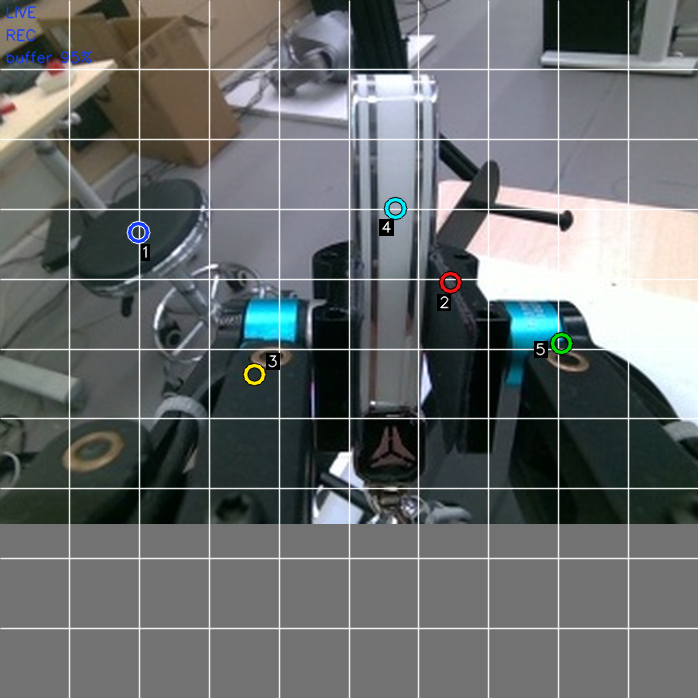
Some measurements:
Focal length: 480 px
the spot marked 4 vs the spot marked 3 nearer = The spot marked 3.
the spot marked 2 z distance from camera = 9 cm.
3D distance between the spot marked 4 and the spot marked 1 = 102 cm.
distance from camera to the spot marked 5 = 7 cm.
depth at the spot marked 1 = 100 cm.
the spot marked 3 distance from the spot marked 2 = 4 cm.
